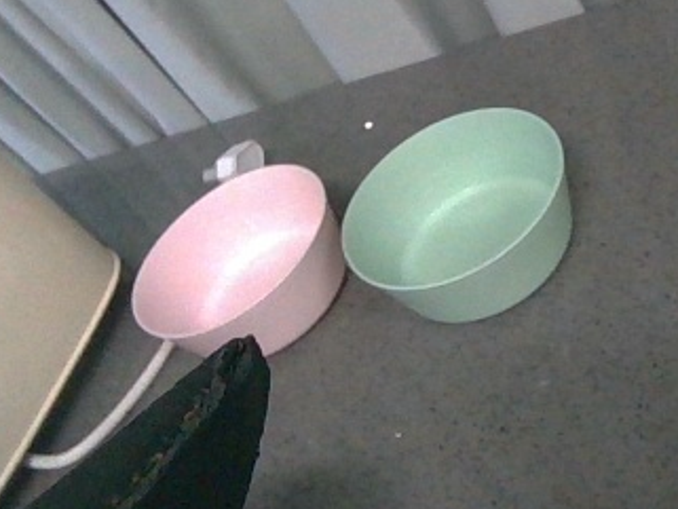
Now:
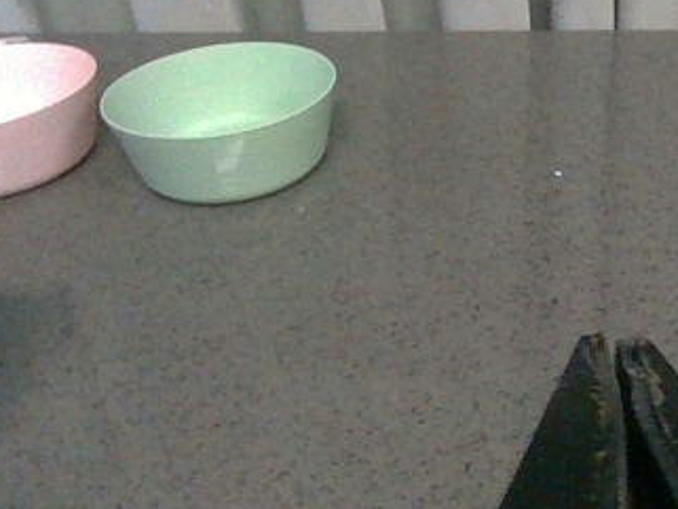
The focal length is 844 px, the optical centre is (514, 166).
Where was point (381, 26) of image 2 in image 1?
[577, 7]
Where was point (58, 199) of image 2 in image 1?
[337, 338]
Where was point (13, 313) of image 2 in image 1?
[342, 498]
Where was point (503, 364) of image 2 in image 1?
out of view
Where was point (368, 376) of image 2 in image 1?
out of view
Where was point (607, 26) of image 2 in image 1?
out of view
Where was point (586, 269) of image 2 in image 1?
out of view
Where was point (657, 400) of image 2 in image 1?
on the gripper
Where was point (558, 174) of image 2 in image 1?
out of view
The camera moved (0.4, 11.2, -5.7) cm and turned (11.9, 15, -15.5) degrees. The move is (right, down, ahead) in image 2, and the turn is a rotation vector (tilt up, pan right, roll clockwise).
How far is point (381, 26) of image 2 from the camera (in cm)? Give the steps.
In image 1: (577, 7)
Lens distortion: small
Corrected for the turn = (577, 7) rotated by (-11.9, -15, 15.5) degrees = (373, 175)
Parallax in y = 175 − 26 = 149 px
Pixels from centre = 175 − 166 = 9 px
Depth = (focal length × move down − pixels from centre × move ahead) / parallax = (844 × 11.2 − 9 × (-5.7)) / 149 = (9452.8 − (-51.3)) / 149 = 9504.1 / 149 = 63.8 cm
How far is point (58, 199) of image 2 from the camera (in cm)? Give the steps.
In image 1: (337, 338)
Lens distortion: small
Corrected for the turn = (337, 338) rotated by (-11.9, -15, 15.5) degrees = (-7, 462)
Parallax in y = 462 − 199 = 263 px
Pixels from centre = 462 − 166 = 296 px
Depth = (focal length × move down − pixels from centre × move ahead) / parallax = (844 × 11.2 − 296 × (-5.7)) / 263 = (9452.8 − (-1687.2)) / 263 = 11140 / 263 = 42.4 cm
